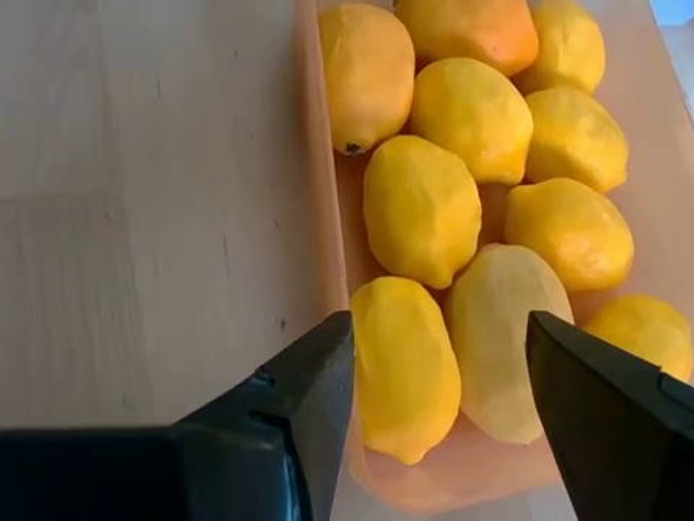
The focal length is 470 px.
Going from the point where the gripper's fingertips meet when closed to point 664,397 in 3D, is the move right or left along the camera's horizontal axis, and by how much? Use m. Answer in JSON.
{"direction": "right", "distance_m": 0.023}

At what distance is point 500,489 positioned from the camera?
202 mm

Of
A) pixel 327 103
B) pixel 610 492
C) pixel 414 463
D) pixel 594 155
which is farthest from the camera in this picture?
pixel 594 155

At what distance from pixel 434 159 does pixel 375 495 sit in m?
0.140

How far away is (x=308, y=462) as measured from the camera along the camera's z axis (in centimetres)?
7.3

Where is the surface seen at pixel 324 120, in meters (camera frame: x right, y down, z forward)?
(-0.009, -0.059, 0.199)

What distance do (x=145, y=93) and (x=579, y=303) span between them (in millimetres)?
226

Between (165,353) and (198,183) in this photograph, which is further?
(198,183)

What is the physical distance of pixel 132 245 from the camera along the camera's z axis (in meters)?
0.203

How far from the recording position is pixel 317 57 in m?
0.197

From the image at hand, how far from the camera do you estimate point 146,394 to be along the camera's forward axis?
186mm

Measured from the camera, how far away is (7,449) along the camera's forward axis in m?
0.038

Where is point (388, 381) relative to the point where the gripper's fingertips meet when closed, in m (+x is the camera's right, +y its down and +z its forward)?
(-0.007, 0.024, 0.059)

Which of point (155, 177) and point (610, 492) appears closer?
point (610, 492)

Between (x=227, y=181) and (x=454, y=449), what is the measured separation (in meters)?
0.158

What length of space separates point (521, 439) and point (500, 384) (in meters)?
0.025

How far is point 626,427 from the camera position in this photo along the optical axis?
0.063 m

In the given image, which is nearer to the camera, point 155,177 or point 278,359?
point 278,359

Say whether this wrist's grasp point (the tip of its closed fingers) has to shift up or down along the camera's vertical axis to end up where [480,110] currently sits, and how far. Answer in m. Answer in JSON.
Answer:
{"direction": "up", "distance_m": 0.086}

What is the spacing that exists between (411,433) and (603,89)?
0.743 feet

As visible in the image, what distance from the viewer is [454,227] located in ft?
0.625

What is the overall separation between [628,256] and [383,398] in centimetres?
13.5

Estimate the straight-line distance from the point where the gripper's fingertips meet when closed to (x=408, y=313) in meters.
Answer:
0.065

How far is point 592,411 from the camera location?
72mm

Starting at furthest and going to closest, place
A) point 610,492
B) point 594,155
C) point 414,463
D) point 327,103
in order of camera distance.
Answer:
point 594,155, point 327,103, point 414,463, point 610,492

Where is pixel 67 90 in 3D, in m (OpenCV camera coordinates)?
(-0.123, -0.075, 0.220)

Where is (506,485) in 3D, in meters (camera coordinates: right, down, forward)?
(0.072, 0.101, 0.203)
